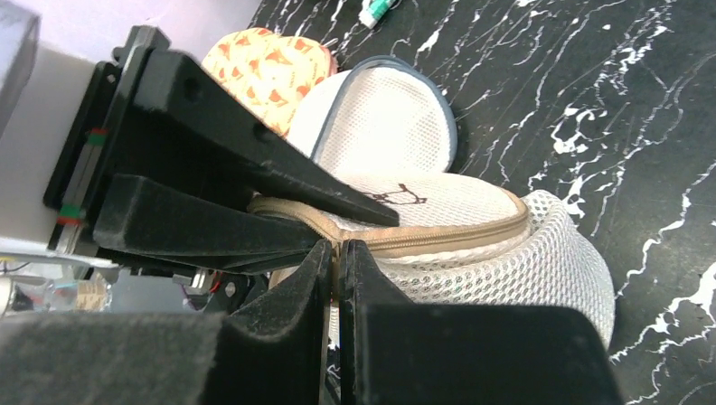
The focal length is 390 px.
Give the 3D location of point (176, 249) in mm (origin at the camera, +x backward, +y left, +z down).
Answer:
(-125, 58, 15)

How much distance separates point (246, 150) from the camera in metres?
0.144

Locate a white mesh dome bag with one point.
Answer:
(383, 126)

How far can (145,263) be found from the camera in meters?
0.144

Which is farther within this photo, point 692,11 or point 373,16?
point 373,16

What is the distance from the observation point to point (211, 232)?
13.6 centimetres

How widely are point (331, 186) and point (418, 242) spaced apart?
0.044 m

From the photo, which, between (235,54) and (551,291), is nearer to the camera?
(551,291)

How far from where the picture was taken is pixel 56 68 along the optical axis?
114mm

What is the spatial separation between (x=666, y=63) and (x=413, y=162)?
0.208m

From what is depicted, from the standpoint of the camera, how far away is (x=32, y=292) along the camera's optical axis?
748 mm

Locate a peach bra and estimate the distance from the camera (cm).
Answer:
[265, 72], 55.4 cm

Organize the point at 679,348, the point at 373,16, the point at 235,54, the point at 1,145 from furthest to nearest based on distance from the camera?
1. the point at 235,54
2. the point at 373,16
3. the point at 679,348
4. the point at 1,145

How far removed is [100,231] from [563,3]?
390mm

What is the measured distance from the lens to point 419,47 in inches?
17.05

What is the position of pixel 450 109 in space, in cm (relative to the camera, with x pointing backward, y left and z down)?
(-36.6, -8.7, -8.7)

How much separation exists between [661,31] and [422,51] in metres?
0.213

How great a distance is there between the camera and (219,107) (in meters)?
0.135

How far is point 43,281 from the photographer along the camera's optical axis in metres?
0.765
